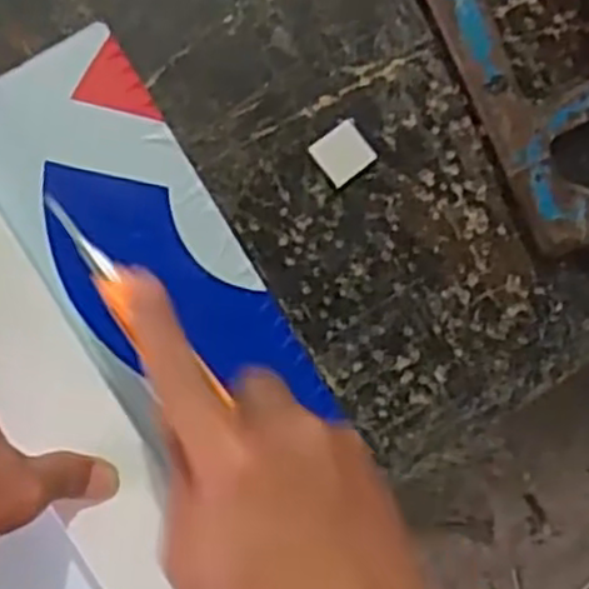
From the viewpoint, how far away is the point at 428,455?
46.1 cm

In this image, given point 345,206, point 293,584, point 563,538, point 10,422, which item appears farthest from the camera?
point 563,538

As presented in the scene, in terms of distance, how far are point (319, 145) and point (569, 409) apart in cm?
100.2

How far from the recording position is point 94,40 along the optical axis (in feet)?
1.422

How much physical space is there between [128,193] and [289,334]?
0.349 feet

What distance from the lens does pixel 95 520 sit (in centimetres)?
40.3

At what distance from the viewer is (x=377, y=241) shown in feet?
1.513

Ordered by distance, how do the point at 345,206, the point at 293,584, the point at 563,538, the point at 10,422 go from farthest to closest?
the point at 563,538
the point at 345,206
the point at 10,422
the point at 293,584

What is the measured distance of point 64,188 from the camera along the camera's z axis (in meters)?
0.429

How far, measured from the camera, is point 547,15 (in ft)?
1.575

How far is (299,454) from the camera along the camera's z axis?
0.302 meters

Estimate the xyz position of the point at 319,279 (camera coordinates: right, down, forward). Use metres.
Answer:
(0.013, -0.008, 0.456)

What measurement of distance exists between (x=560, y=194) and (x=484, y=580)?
0.992m

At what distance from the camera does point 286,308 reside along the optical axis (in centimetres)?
45.2

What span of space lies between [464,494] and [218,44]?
3.335 feet

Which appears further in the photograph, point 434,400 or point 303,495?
point 434,400

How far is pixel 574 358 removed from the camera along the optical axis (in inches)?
18.74

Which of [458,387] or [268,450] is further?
[458,387]

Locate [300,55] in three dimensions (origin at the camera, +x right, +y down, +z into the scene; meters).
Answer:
(0.003, -0.121, 0.455)

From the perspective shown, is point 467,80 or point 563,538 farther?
point 563,538

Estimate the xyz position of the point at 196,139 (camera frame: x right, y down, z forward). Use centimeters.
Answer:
(-4.9, -7.7, 44.3)

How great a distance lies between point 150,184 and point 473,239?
0.557ft

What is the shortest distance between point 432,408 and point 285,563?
7.60 inches
